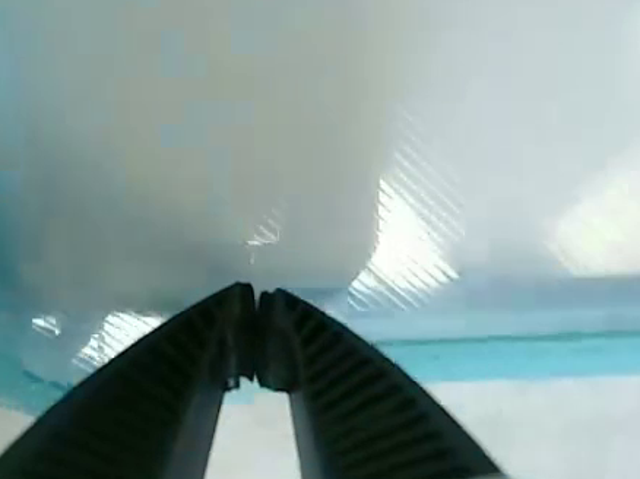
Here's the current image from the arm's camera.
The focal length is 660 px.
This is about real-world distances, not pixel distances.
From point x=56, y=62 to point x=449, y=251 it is eight centimetres.
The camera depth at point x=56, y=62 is eleven centimetres.
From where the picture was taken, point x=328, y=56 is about twelve centimetres away.
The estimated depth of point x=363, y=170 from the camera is twelve centimetres.
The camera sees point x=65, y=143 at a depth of twelve centimetres.
